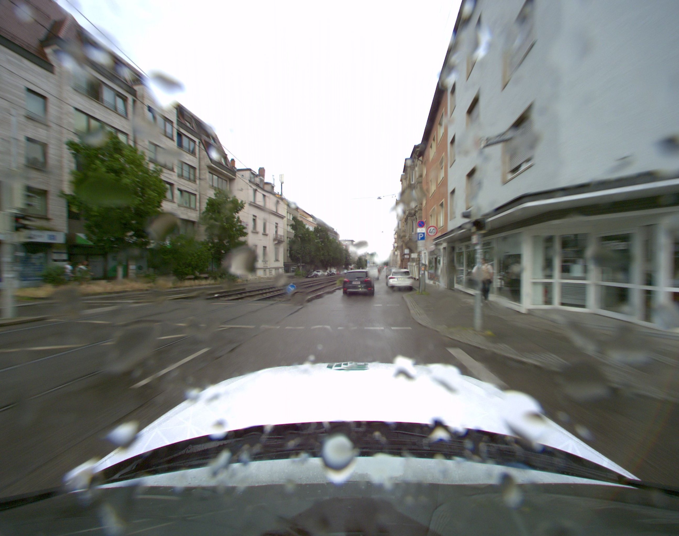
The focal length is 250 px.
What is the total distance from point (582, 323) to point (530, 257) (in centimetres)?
228

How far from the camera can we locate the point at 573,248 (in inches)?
264

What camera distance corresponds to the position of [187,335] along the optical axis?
636 cm

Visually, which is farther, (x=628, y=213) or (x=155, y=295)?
(x=155, y=295)

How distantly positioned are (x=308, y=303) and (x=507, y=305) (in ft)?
25.5

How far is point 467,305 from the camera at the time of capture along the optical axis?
886 cm

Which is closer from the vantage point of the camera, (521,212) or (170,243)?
(521,212)

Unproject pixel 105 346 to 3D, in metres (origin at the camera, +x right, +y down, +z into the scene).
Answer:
(-4.99, 1.66, 5.32)

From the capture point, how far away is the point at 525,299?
714 cm

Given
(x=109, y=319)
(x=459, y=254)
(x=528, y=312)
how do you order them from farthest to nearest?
(x=459, y=254), (x=109, y=319), (x=528, y=312)

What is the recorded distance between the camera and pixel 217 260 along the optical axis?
2863 centimetres

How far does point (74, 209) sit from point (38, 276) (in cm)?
427

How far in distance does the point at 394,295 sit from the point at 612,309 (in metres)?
8.46

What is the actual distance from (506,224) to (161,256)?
23.8 meters

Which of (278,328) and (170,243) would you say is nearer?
(278,328)

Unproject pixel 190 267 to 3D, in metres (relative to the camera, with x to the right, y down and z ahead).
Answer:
(-13.83, 0.10, 22.86)

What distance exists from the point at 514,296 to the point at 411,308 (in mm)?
3352

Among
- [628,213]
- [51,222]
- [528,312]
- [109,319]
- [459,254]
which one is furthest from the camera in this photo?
[51,222]

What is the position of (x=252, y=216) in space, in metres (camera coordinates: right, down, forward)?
(-13.20, -7.10, 36.43)

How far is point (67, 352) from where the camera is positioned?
4995mm

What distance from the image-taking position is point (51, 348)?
17.3 ft

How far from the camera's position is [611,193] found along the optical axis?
4.66m

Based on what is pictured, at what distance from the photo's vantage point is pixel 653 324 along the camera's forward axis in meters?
4.92
